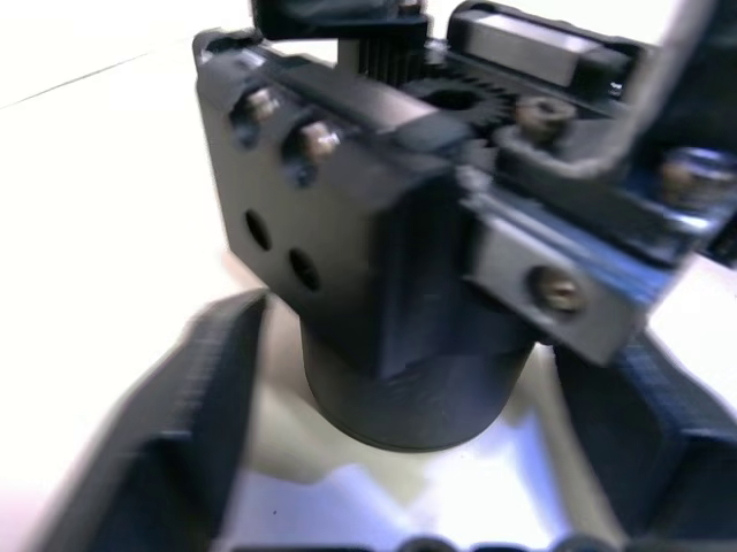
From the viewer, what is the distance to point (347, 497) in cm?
8.3

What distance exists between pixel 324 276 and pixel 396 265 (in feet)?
0.040

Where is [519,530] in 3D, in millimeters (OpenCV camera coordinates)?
(27, 45, 79)

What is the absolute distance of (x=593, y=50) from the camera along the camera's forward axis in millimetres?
60

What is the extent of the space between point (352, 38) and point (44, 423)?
3.61 inches

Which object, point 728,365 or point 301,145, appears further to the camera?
point 728,365

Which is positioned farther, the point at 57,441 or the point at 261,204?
the point at 57,441

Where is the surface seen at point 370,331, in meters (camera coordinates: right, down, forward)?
(0.000, 0.007, 0.059)

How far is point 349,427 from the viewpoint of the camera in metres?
0.087

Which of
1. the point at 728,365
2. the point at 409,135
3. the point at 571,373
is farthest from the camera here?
the point at 728,365

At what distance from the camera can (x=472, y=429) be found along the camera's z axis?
0.089m

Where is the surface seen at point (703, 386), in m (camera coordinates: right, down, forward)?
(0.046, 0.015, 0.062)

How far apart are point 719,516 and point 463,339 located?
0.038 metres

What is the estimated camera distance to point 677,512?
0.195ft

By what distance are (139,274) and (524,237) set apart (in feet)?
0.324

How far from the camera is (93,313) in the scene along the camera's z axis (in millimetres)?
106

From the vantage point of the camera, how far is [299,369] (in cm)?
10.1

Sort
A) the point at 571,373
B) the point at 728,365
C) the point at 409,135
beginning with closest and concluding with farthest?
the point at 409,135 → the point at 571,373 → the point at 728,365

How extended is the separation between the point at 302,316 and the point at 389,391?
0.019m

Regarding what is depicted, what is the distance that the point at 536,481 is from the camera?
0.280 feet

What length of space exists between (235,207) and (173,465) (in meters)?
0.038

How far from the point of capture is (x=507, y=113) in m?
0.062

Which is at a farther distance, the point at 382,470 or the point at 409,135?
the point at 382,470
